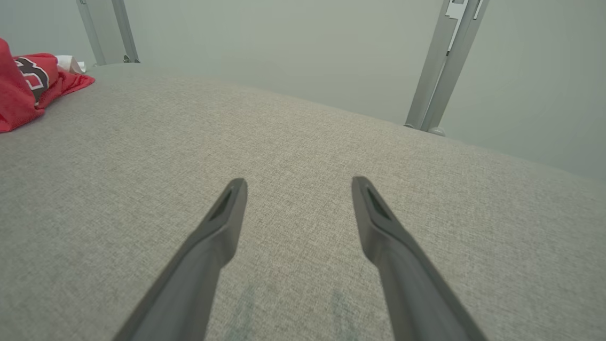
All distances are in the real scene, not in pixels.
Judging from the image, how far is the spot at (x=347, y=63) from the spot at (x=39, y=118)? 574 mm
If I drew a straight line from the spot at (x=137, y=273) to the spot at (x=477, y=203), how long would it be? 247 mm
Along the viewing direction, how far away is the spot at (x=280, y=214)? 185 mm
